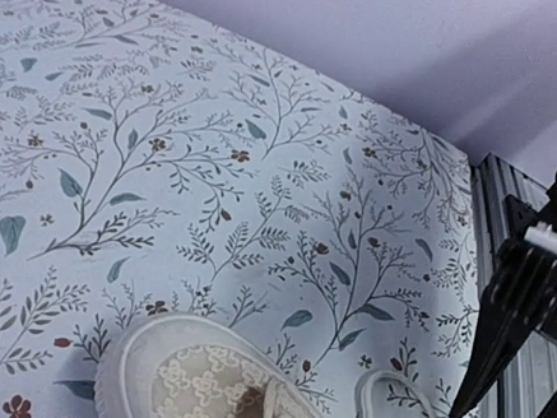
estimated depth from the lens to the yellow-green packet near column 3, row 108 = Not in frame
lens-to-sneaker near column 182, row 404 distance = 7 inches
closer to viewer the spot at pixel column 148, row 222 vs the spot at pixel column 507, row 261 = The spot at pixel column 507, row 261
